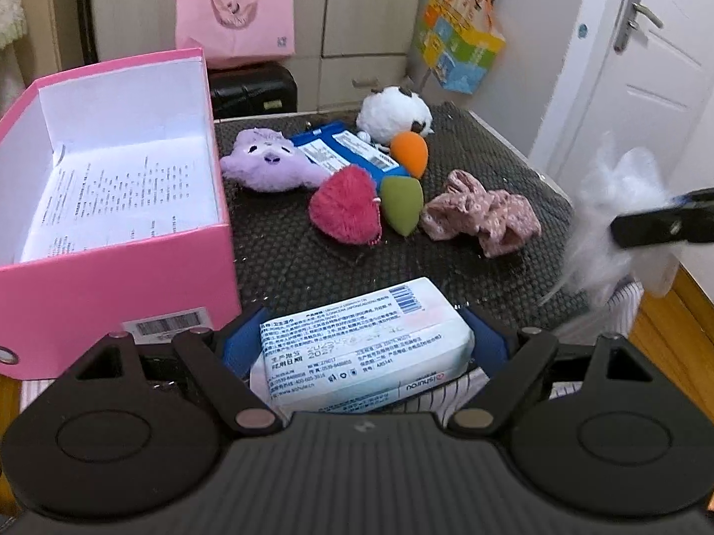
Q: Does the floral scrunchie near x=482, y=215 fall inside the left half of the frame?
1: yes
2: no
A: 2
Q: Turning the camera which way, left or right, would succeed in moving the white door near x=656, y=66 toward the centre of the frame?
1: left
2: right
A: 2
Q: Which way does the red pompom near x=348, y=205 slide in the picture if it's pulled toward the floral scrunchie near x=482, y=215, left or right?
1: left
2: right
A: 2
